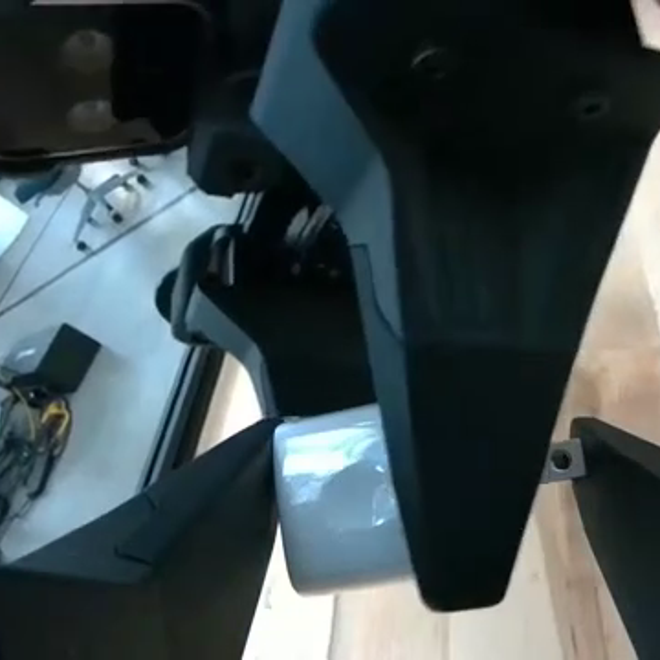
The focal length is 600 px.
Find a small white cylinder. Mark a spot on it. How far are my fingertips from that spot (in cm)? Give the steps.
Where the fingertips would meet: at (432, 439), depth ≈ 11.0 cm
Small white cylinder: at (345, 547), depth ≈ 9.0 cm
Ahead = object depth - fingertip depth = 9.0 - 11.0 = -2.0 cm
Right of the fingertips ≈ -1.5 cm
Down from the fingertips ≈ 1.3 cm
Total distance = √(ahead² + right² + down²) = √((-2.0)² + (-1.5)² + 1.3²) = 2.8 cm
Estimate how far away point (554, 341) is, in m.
0.080
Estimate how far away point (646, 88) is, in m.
0.080
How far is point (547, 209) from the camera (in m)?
0.082
